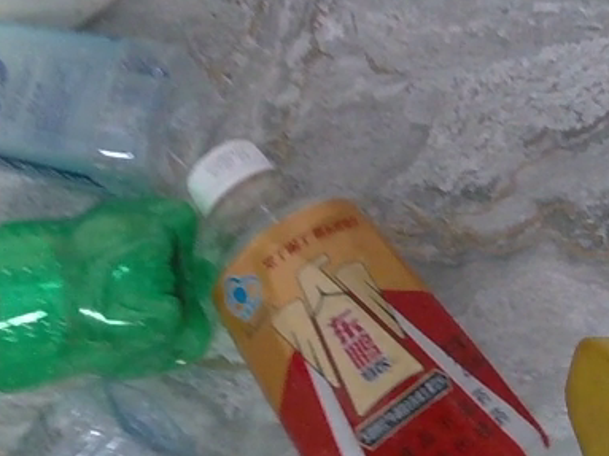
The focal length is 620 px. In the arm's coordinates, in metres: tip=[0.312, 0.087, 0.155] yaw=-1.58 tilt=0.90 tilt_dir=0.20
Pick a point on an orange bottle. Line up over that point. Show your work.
Orange bottle: at (403, 423)
Going straight down, the gripper lands at: (339, 394)
Offset right in the picture ≈ 0.015 m
Offset up in the picture ≈ -0.008 m
Picture right, in the arm's axes = (cos(yaw), sin(yaw)) = (cos(-1.58), sin(-1.58)) = (-0.009, -1.000)
Picture up, in the arm's axes = (-sin(yaw), cos(yaw)) = (1.000, -0.009)
Move = offset right × picture right + offset up × picture up = 0.015 × (-0.009, -1.000) + (-0.008) × (1.000, -0.009) = (-0.008, -0.015) m
New position = tip + move = (0.312, 0.087) + (-0.008, -0.015) = (0.304, 0.072) m
Length of the move = √((-0.008)² + (-0.015)²) = 0.017 m
Already lined up (within 0.02 m)? 0.017 < 0.02, so yes
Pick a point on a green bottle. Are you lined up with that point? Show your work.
Green bottle: at (99, 293)
Going straight down, the gripper lands at: (339, 394)
Offset right in the picture ≈ -0.075 m
Offset up in the picture ≈ 0.031 m
Picture right, in the arm's axes = (cos(yaw), sin(yaw)) = (cos(-1.58), sin(-1.58)) = (-0.009, -1.000)
Picture up, in the arm's axes = (-sin(yaw), cos(yaw)) = (1.000, -0.009)
Move = offset right × picture right + offset up × picture up = -0.075 × (-0.009, -1.000) + 0.031 × (1.000, -0.009) = (0.032, 0.075) m
New position = tip + move = (0.312, 0.087) + (0.032, 0.075) = (0.344, 0.162) m
Length of the move = √(0.032² + 0.075²) = 0.082 m
Lined up (within 0.02 m)? 0.082 ≥ 0.02, so no
